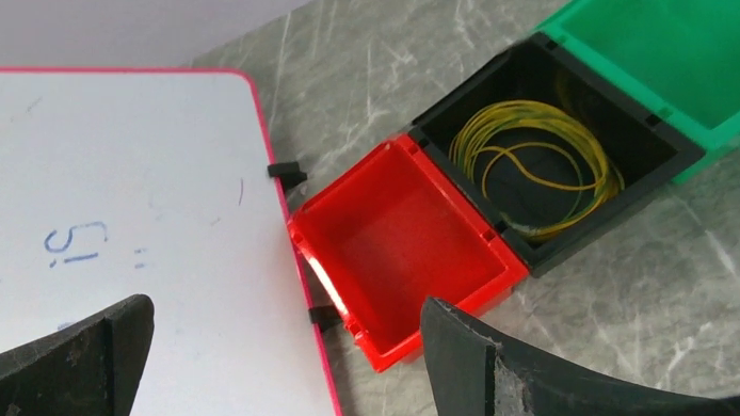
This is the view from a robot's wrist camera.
> If the right half of the photo were blacked out, could you still see the part of the green plastic bin near 661,42?
No
> If the robot was trying to centre the small black plastic bin near 532,73, did its aim overshoot to the left?
Yes
